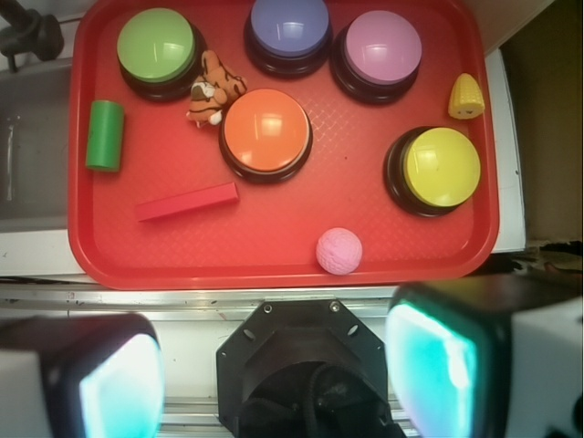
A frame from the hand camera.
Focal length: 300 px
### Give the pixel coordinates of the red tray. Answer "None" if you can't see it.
(274, 247)

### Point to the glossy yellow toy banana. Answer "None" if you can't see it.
None

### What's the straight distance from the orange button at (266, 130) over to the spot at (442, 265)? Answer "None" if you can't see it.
0.203 meters

